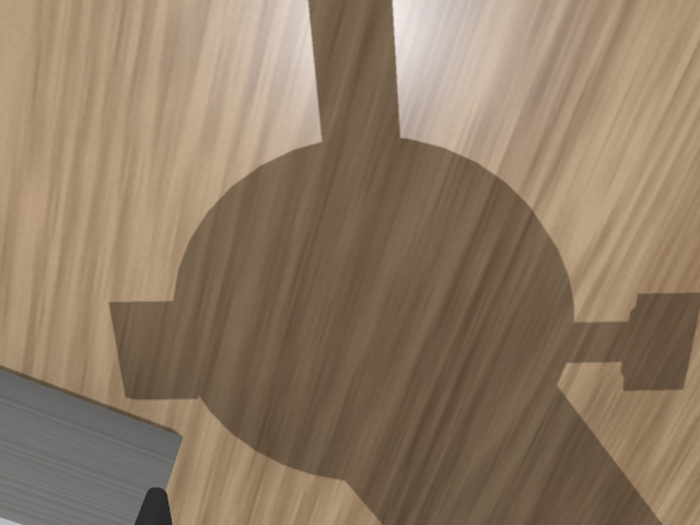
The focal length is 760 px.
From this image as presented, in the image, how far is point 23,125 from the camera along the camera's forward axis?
15.1cm

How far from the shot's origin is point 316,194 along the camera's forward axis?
0.156 m

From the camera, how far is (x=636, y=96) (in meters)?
0.147

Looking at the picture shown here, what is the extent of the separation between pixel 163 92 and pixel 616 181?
93mm

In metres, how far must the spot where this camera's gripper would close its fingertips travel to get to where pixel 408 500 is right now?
0.063

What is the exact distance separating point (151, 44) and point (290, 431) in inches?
3.64

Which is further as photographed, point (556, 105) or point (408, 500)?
point (408, 500)

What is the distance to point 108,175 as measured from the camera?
6.10 inches

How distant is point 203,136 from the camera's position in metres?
0.151

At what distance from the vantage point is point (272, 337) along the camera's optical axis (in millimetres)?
171

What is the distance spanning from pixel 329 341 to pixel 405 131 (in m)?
0.051

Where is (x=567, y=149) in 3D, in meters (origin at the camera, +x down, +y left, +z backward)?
(-0.023, -0.044, -0.151)

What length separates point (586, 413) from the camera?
179 mm

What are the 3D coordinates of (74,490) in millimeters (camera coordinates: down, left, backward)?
(46, 55, -155)

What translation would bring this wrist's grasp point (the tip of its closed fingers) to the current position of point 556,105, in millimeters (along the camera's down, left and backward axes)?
(-76, -24, -19)

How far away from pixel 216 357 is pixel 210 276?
20 millimetres

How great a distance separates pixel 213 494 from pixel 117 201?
3.10 inches

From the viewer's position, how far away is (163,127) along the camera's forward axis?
0.151 m

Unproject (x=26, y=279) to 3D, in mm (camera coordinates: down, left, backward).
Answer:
(4, 69, -165)

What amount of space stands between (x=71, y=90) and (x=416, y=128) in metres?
0.067

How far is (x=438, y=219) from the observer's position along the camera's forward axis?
158 mm
